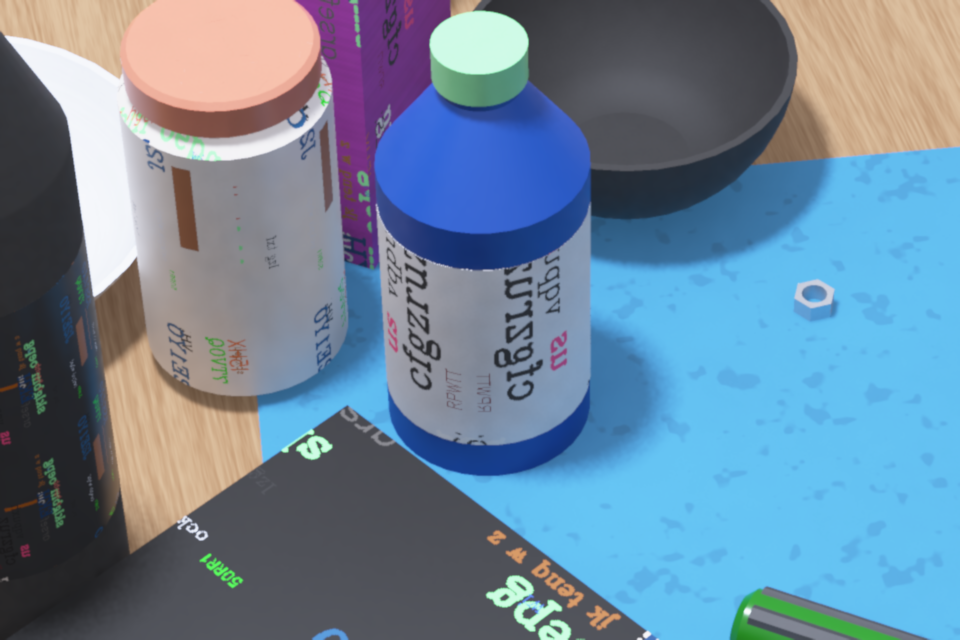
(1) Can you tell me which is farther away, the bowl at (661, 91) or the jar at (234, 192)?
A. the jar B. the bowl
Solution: B. the bowl
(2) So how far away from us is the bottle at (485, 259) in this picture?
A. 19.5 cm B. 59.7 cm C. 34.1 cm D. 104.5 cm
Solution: D. 104.5 cm
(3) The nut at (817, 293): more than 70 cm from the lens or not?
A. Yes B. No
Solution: A. Yes
